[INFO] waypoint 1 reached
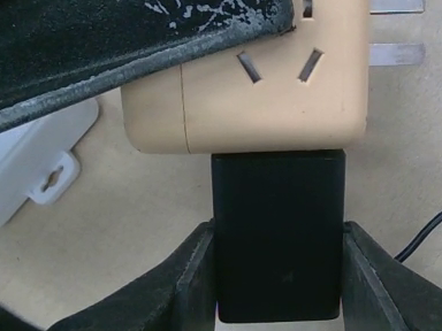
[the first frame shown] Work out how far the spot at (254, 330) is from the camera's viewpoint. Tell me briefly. About 7.6 in.
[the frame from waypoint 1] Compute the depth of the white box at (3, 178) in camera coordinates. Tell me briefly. Looks like 9.0 in.
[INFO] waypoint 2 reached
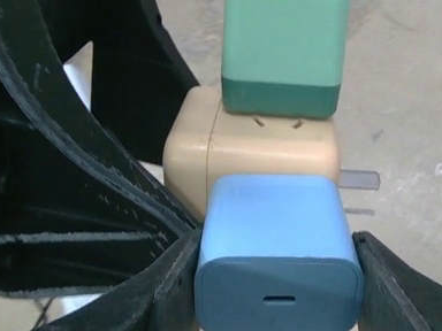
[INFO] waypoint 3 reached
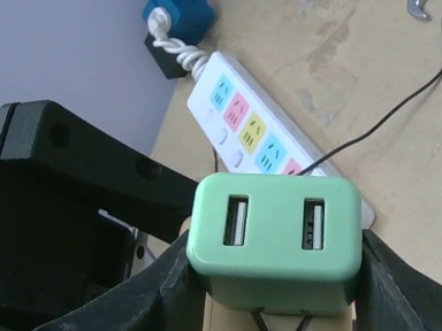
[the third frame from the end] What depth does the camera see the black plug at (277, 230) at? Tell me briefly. Close to 5.0 in.
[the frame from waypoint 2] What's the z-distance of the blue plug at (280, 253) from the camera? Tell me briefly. Somewhere near 4.7 in.
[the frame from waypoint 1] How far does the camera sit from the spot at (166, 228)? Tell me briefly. Roughly 8.6 in.
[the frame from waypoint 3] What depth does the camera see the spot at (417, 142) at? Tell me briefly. Roughly 14.2 in.
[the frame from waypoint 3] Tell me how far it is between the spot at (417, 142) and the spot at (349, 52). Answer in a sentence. I get 4.8 in.
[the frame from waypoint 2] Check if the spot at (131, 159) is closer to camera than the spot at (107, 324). No.
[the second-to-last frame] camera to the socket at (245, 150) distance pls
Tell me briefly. 6.2 in from the camera.
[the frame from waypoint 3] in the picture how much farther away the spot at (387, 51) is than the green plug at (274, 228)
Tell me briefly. Around 11.4 in deeper.
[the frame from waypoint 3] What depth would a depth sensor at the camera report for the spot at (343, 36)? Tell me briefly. 17.9 in or so.
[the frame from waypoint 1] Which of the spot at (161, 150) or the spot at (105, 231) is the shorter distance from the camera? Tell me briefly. the spot at (161, 150)
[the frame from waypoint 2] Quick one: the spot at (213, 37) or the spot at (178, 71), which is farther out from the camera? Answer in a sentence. It would be the spot at (213, 37).
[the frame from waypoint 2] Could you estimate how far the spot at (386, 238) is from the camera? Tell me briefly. 12.3 in from the camera.
